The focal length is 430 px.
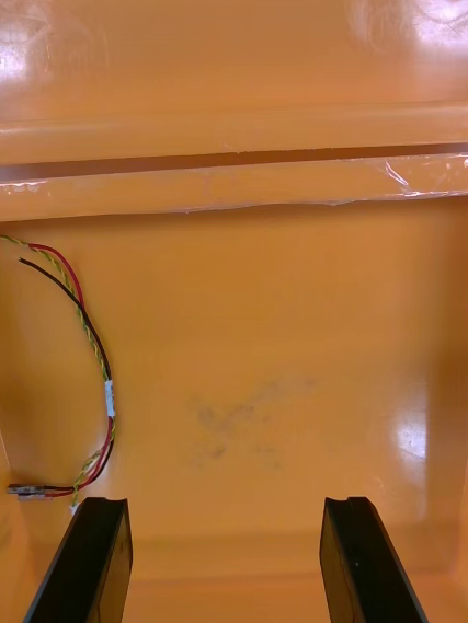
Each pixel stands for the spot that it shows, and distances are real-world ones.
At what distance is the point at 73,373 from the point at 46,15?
0.614 ft

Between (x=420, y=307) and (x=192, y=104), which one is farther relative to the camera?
(x=420, y=307)

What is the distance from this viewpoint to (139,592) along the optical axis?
311 millimetres

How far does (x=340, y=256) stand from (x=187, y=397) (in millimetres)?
123

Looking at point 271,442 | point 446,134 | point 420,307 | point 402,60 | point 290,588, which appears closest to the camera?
point 446,134

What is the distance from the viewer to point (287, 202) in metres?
0.165

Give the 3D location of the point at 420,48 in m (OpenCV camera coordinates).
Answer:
(0.090, -0.127, 0.204)

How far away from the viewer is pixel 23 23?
197mm

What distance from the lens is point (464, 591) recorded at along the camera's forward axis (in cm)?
30.0

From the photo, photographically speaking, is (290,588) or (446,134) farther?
(290,588)

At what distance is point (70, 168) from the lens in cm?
16.0

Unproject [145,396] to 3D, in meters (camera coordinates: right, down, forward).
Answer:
(-0.054, 0.052, 0.264)

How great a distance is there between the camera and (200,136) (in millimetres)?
157

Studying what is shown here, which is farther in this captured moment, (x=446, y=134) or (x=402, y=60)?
(x=402, y=60)

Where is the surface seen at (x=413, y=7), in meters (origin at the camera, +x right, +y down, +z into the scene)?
(0.084, -0.143, 0.198)

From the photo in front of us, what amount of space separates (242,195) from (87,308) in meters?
0.126

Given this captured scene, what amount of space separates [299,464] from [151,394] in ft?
0.349

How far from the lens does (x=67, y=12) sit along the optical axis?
0.195 meters

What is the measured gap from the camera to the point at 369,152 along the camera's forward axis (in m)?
0.161

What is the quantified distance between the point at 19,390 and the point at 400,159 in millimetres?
242

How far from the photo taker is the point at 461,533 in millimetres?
300

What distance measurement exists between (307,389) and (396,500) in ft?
0.355

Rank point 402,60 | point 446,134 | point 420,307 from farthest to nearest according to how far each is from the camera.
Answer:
point 420,307, point 402,60, point 446,134
